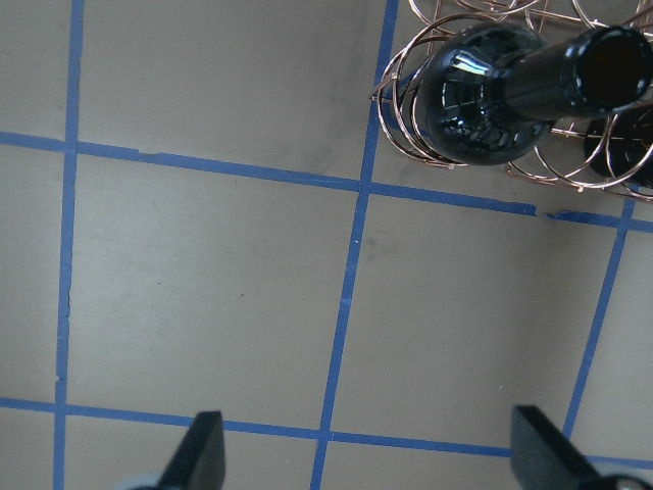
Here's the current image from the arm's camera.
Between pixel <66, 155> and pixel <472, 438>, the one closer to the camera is pixel <66, 155>.
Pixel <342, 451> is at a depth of 45.7 cm.
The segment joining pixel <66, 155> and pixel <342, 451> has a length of 36.4 cm.
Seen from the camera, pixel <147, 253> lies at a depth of 40.8 cm.
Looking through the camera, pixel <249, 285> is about 41.8 cm away.
